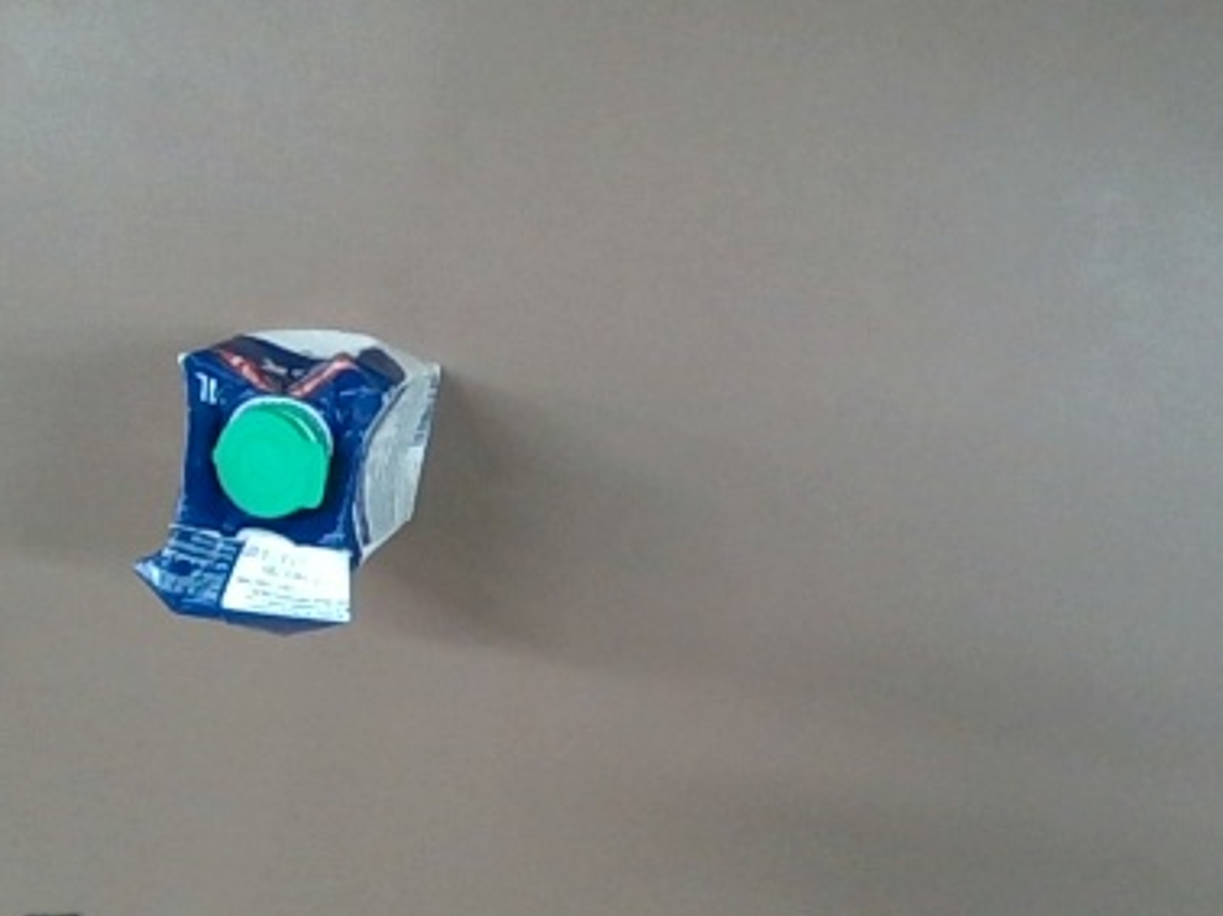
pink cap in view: No
green cap (x, y): (276, 461)
